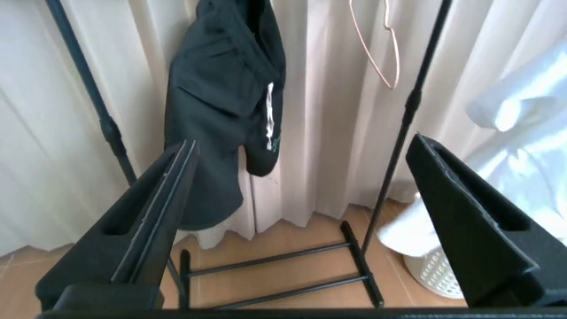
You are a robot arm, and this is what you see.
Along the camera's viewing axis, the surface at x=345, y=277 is 1.21 metres out.
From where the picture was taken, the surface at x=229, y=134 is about 0.58 metres away.
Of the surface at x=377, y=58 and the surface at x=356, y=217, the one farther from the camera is the surface at x=356, y=217.
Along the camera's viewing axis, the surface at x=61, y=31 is 0.48 metres out.
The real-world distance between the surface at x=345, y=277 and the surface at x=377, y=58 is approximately 0.87 metres.
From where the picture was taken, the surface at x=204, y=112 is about 0.47 metres away.
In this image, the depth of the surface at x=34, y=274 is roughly 1.22 metres.
